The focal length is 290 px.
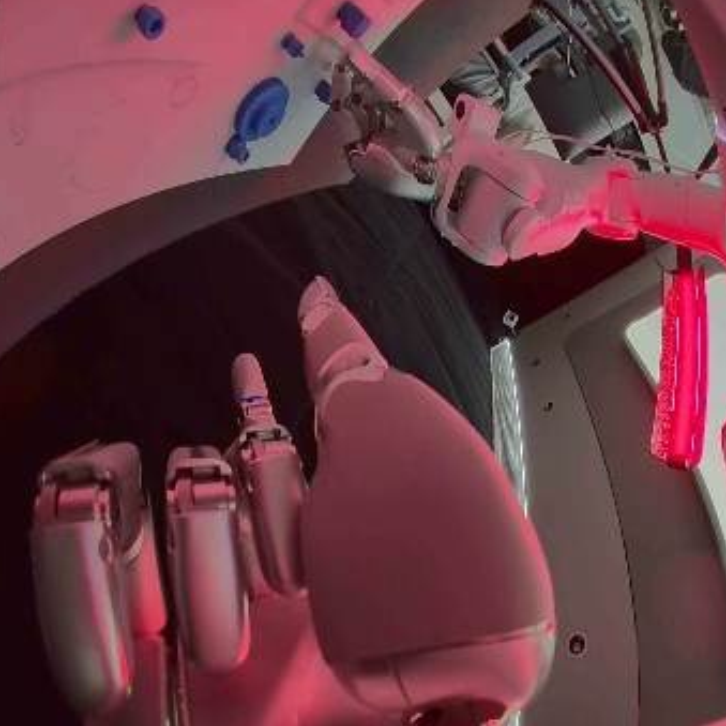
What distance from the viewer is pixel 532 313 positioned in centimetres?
248.7

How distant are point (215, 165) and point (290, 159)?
162 mm

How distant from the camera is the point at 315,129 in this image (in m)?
0.396

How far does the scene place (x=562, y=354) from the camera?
202.6 centimetres

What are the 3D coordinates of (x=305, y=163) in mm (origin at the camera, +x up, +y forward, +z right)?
(285, 467, -93)

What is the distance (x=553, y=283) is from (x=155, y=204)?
2938mm

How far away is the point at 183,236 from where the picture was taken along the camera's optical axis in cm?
31.4

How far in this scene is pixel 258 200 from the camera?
1.427ft

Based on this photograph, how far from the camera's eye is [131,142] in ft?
0.480

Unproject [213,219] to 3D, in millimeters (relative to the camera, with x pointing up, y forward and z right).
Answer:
(168, 354, -202)

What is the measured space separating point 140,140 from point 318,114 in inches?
10.13

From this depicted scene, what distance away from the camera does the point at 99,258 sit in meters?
0.198

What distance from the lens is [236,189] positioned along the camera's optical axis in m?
0.354

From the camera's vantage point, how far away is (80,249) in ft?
0.551

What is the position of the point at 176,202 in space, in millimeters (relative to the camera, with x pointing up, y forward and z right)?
(150, 260, -196)
